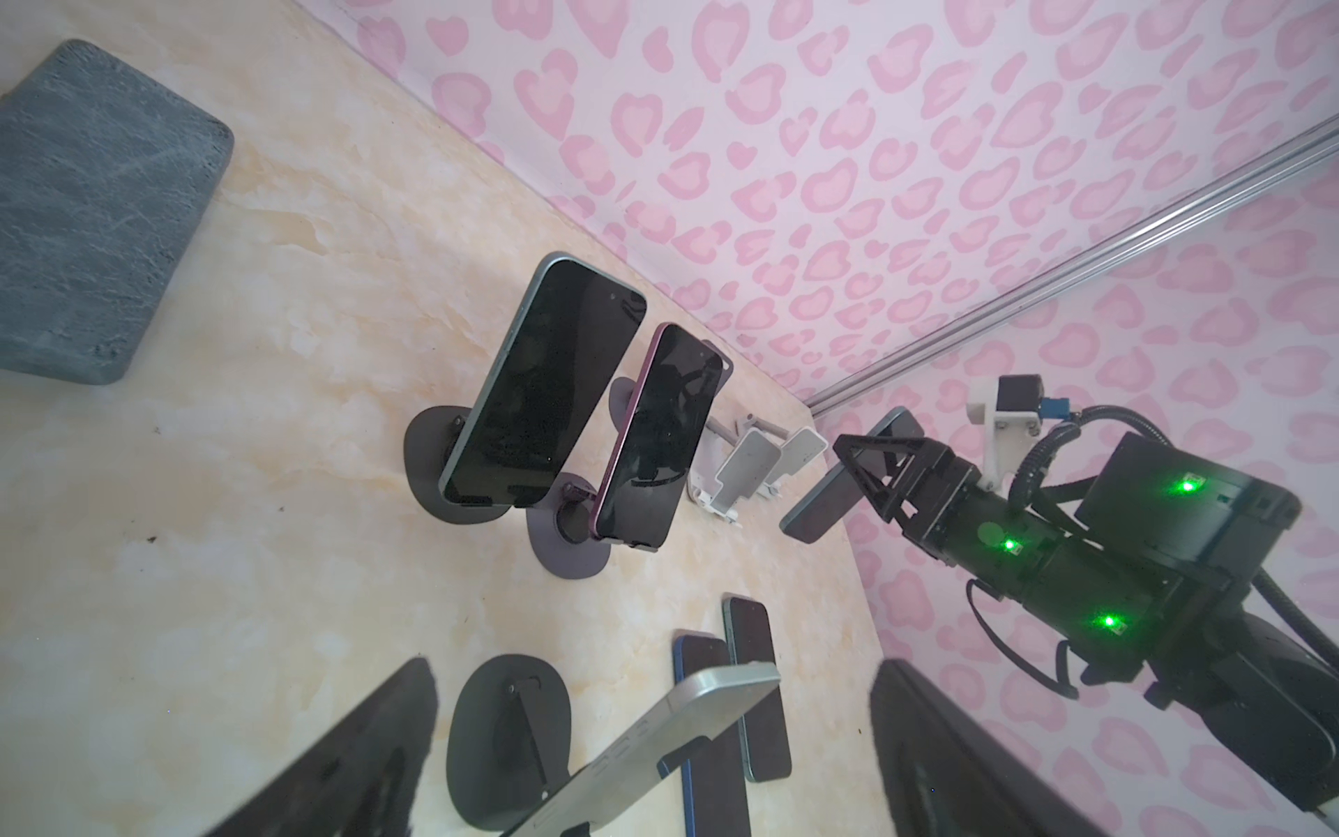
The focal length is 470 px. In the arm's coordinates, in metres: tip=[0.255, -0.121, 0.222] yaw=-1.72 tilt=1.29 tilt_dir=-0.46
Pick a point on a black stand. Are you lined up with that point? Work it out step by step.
Black stand: at (509, 745)
Spot straight below the gripper: (293, 771)
Offset right in the image: about 0.105 m
Offset up in the image: about 0.017 m
Image right, in the arm's axes = (cos(yaw), sin(yaw)) = (cos(-1.72), sin(-1.72)) = (-0.149, -0.989)
Image up, in the arm's axes = (-sin(yaw), cos(yaw)) = (0.989, -0.149)
Move = offset right * image right + offset up * image up = 0.105 * (-0.149, -0.989) + 0.017 * (0.989, -0.149) = (0.001, -0.106) m
Target = tip + move = (0.255, -0.121) + (0.001, -0.106) = (0.256, -0.227) m
Length of the move = sqrt(0.001^2 + (-0.106)^2) = 0.106 m
Lined up (within 0.02 m)? 0.106 >= 0.02, so no
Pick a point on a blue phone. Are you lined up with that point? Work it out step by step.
Blue phone: at (713, 771)
Spot straight below the gripper: (293, 771)
Offset right in the image: about 0.290 m
Offset up in the image: about 0.013 m
Image right, in the arm's axes = (cos(yaw), sin(yaw)) = (cos(-1.72), sin(-1.72)) = (-0.149, -0.989)
Image up, in the arm's axes = (-sin(yaw), cos(yaw)) = (0.989, -0.149)
Move = offset right * image right + offset up * image up = 0.290 * (-0.149, -0.989) + 0.013 * (0.989, -0.149) = (-0.030, -0.289) m
Target = tip + move = (0.255, -0.121) + (-0.030, -0.289) = (0.225, -0.410) m
Length of the move = sqrt((-0.030)^2 + (-0.289)^2) = 0.291 m
Lined up (within 0.02 m)? 0.291 >= 0.02, so no
